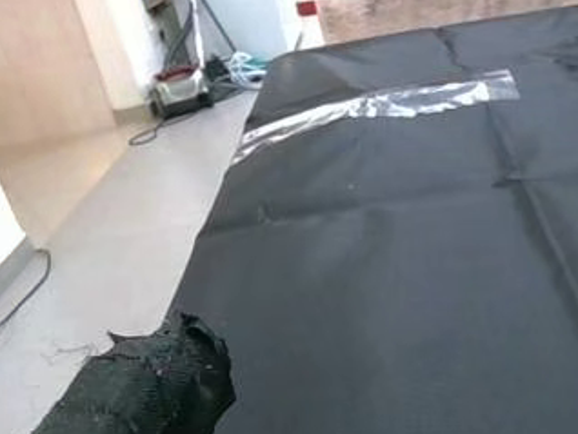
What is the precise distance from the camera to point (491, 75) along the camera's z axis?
1.473 feet

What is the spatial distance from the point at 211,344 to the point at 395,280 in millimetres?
162

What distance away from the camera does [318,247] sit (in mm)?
291

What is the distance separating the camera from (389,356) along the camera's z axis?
215 mm

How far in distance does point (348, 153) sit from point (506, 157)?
84 millimetres

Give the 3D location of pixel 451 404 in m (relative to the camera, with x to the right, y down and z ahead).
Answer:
(0.043, 0.050, 0.190)

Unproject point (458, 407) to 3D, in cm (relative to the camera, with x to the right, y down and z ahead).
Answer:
(4.4, 5.0, 18.8)

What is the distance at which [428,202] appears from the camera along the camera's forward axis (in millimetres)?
304

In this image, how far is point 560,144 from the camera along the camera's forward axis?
0.330 meters

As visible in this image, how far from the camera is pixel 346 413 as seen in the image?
19.7 centimetres

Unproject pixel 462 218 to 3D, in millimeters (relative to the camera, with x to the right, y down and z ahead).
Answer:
(68, 1, 283)

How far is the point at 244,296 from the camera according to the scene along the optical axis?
0.269 metres

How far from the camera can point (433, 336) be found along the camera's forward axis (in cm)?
21.8

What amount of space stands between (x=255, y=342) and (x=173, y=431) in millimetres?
158

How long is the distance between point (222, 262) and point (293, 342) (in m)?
0.074

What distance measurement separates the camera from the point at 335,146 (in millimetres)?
393
